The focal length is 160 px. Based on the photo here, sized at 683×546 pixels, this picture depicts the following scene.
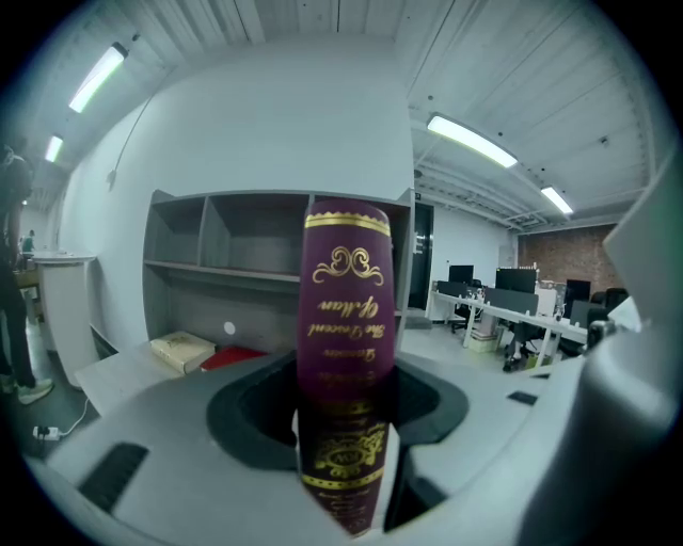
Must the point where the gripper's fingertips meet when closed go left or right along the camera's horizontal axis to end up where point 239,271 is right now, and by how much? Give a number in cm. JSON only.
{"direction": "left", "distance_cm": 25.7}

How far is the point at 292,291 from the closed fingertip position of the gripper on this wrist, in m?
0.41

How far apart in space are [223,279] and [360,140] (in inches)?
27.29

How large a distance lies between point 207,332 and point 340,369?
0.68 metres

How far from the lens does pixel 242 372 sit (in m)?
0.07

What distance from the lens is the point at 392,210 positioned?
40.5 centimetres

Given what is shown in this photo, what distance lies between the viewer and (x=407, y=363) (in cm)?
8.4

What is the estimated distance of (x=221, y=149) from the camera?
461mm

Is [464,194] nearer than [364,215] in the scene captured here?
No

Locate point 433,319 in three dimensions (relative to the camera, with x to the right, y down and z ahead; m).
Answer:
(1.981, 0.991, 3.086)

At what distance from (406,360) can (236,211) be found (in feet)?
1.94

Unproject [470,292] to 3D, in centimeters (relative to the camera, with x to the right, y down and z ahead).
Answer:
(207.4, 31.8, 217.2)

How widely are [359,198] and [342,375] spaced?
37.0 centimetres

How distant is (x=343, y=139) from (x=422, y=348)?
253.8 cm

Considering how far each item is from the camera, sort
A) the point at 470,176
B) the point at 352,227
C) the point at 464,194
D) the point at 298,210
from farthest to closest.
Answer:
the point at 464,194
the point at 470,176
the point at 298,210
the point at 352,227

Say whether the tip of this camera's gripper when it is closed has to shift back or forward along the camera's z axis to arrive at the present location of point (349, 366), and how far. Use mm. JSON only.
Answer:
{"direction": "back", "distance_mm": 34}

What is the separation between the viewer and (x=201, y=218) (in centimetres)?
45.9

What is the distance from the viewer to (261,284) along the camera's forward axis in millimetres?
473

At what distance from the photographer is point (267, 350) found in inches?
19.79

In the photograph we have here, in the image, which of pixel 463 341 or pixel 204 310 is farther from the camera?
pixel 463 341

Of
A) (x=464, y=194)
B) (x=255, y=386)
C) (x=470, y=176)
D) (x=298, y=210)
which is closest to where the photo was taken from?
(x=255, y=386)

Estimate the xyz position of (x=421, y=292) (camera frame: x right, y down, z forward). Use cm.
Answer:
(169.9, 41.9, 319.3)

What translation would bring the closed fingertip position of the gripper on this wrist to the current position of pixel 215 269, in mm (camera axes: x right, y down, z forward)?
(-335, -63, 248)

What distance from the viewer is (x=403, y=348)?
6.859 ft

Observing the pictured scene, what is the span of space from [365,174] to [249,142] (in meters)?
0.47

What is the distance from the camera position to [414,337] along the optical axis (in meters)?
2.44

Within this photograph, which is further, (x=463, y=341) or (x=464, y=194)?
(x=464, y=194)
